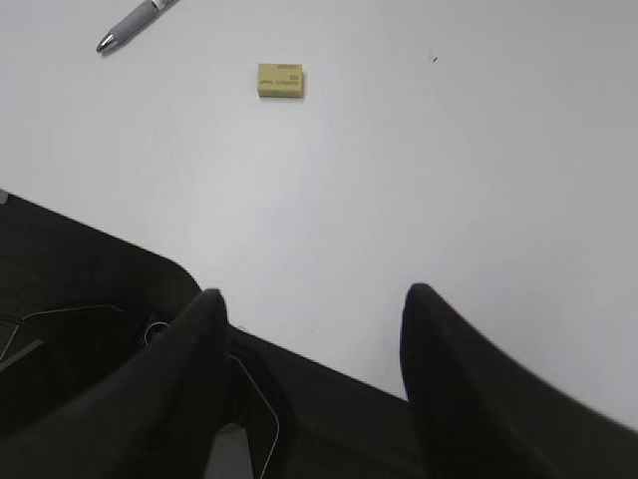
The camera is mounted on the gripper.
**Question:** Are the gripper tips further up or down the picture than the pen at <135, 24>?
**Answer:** down

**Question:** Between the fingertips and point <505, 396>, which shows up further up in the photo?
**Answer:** the fingertips

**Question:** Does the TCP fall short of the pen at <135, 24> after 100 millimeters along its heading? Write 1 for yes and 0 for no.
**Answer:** 1

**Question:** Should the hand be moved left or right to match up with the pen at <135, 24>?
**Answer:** left

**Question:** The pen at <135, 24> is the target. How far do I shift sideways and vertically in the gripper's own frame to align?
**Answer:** left 128 millimeters; up 55 millimeters

